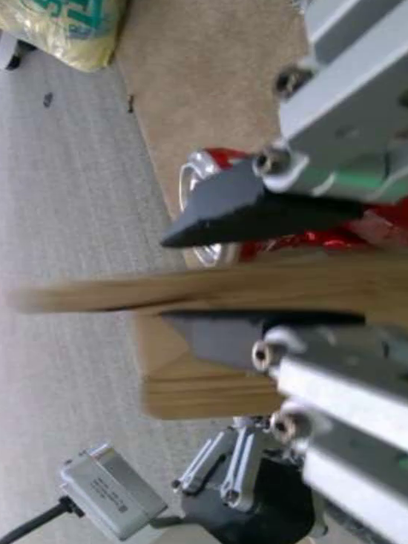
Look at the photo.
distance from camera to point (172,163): 81 cm.
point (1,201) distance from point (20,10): 103 cm.
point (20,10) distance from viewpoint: 89 cm.
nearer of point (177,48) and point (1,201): Point (177,48).
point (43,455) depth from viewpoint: 141 cm.
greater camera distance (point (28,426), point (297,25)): Point (28,426).
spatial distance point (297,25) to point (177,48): 27 cm.
